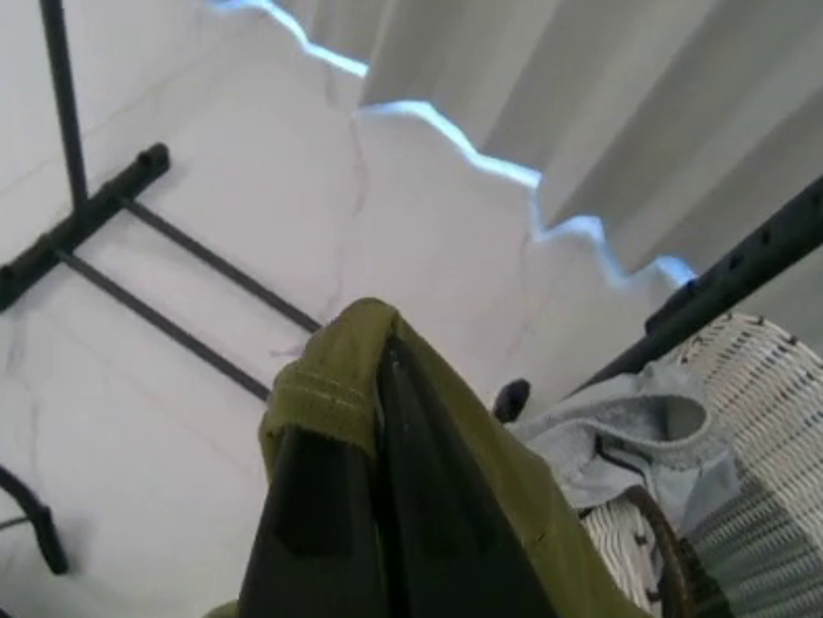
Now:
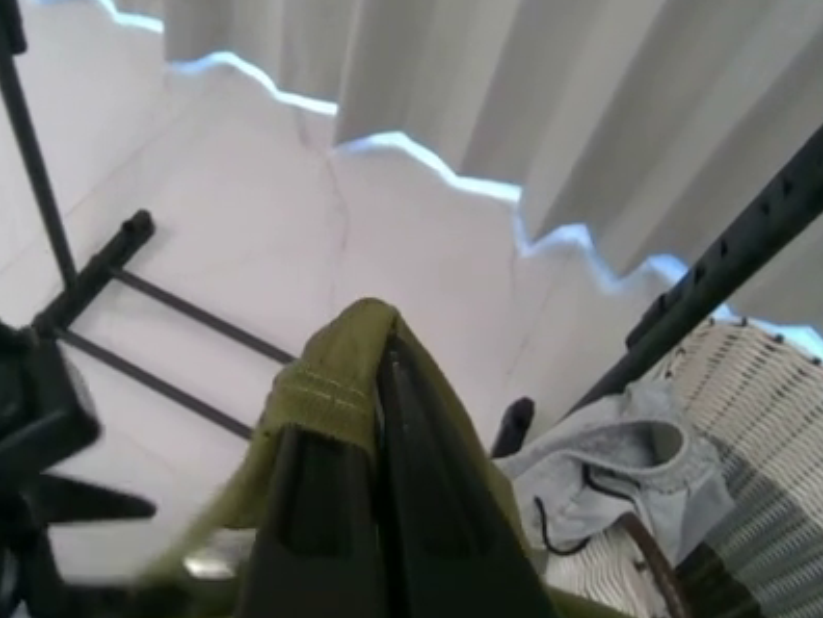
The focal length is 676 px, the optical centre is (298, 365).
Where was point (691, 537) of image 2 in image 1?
[693, 516]
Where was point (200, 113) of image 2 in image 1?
[228, 54]
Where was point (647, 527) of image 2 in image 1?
[654, 501]
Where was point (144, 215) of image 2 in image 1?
[161, 149]
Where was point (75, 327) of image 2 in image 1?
[80, 253]
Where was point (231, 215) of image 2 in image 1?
[249, 161]
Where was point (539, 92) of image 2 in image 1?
[575, 77]
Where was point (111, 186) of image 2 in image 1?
[129, 115]
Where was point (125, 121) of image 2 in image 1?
[151, 52]
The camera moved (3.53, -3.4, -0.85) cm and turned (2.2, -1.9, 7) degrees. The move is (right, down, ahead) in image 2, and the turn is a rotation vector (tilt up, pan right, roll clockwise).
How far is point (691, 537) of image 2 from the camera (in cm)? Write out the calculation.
In image 1: (693, 516)
Lens distortion: small
With the camera's turn undone = (693, 516) rotated by (-2.2, 1.9, -7) degrees = (745, 495)
Disparity in x = 745 - 691 = 54 px
Pixels from centre = 745 - 298 = 447 px
Depth = (focal length · move right - pixels from centre · move ahead) / disparity = (676 · 3.53 - 447 · (-0.85)) / 54 = (2386.28 - (-379.95)) / 54 = 2766.23 / 54 = 51.2 cm
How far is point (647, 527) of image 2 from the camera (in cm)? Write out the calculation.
In image 1: (654, 501)
Lens distortion: small
With the camera's turn undone = (654, 501) rotated by (-2.2, 1.9, -7) degrees = (702, 484)
Disparity in x = 702 - 647 = 55 px
Pixels from centre = 702 - 298 = 404 px
Depth = (focal length · move right - pixels from centre · move ahead) / disparity = (676 · 3.53 - 404 · (-0.85)) / 55 = (2386.28 - (-343.4)) / 55 = 2729.68 / 55 = 49.6 cm
